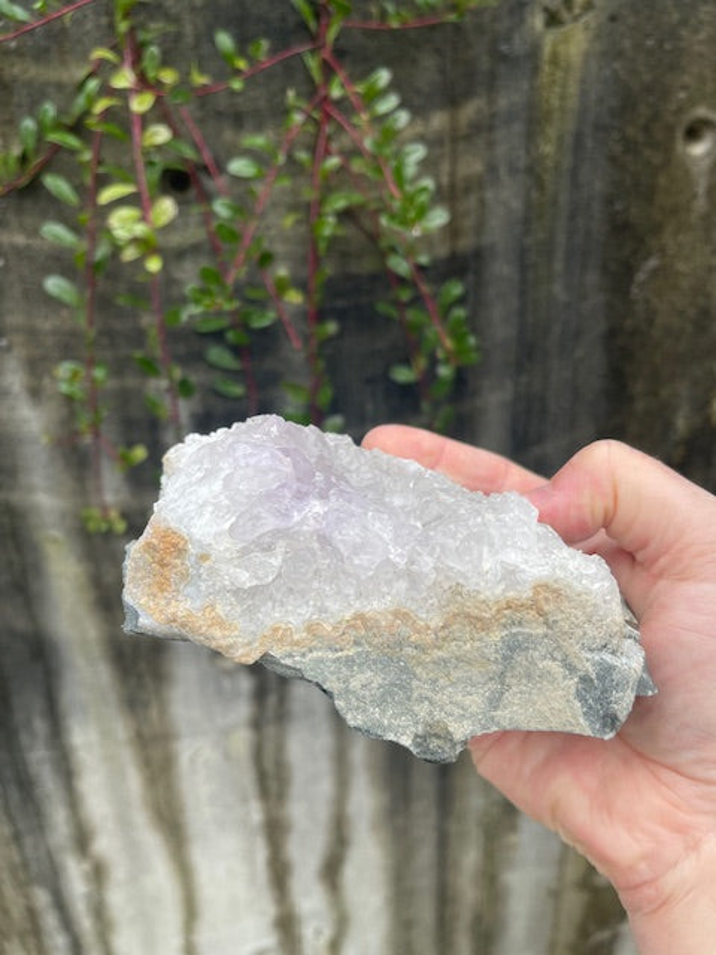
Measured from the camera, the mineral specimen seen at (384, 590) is 33.1 centimetres away.
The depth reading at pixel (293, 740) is 48.6 centimetres.
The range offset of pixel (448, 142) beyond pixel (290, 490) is 8.0 centimetres.
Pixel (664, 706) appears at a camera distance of 36.3 centimetres.
